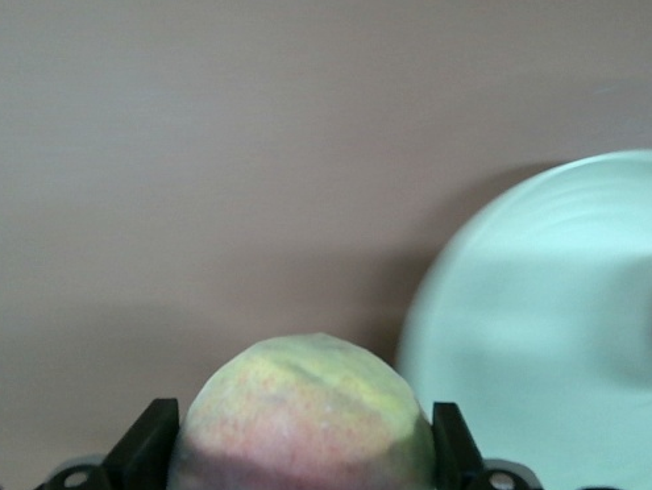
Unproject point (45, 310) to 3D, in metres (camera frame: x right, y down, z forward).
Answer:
(-0.147, 0.034, 0.271)

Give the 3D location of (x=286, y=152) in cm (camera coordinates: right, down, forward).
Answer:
(-2.0, -4.8, 26.4)

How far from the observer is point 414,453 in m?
0.133

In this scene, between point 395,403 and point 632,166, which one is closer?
point 395,403

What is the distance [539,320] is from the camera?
0.270 metres

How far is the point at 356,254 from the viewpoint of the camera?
0.269m

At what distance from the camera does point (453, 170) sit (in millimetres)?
265

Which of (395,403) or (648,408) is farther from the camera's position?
(648,408)

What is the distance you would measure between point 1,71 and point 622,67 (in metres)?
0.321

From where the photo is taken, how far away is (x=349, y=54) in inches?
10.21

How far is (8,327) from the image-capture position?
272 millimetres

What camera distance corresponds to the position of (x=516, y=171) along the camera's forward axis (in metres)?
0.266

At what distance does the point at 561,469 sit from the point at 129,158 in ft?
0.941

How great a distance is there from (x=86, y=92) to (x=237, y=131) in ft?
0.259

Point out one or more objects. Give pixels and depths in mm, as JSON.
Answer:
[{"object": "plate", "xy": [551, 311], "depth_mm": 270}]

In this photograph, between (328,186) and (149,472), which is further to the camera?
(328,186)

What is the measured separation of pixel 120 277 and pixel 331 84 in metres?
0.149

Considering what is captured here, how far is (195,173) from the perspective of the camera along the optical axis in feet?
0.869
